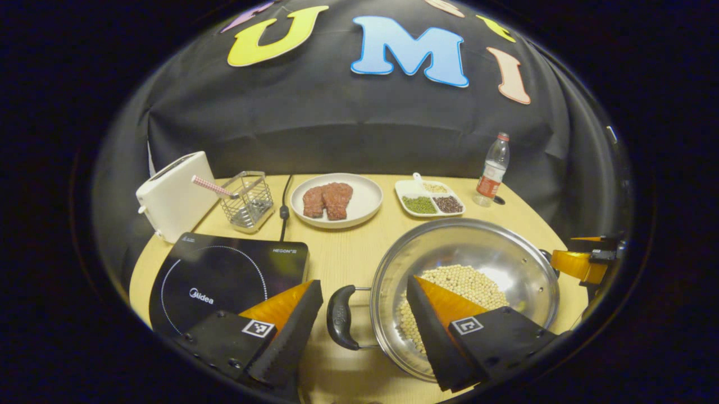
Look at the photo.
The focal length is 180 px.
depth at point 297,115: 422 millimeters
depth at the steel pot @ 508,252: 201 millimeters
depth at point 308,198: 407 millimeters
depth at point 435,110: 417 millimeters
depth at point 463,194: 447 millimeters
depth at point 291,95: 381 millimeters
